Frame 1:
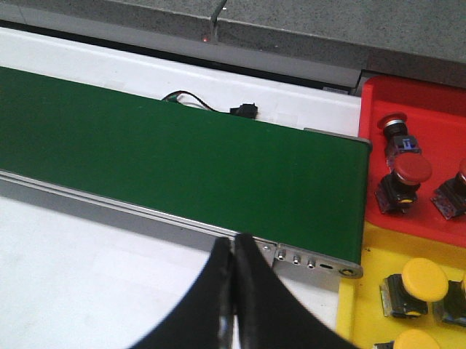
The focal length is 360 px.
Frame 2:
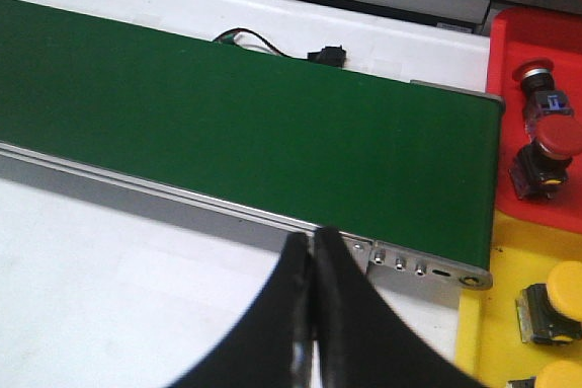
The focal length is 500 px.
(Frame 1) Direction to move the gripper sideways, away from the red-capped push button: left.
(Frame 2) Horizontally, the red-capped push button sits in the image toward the right.
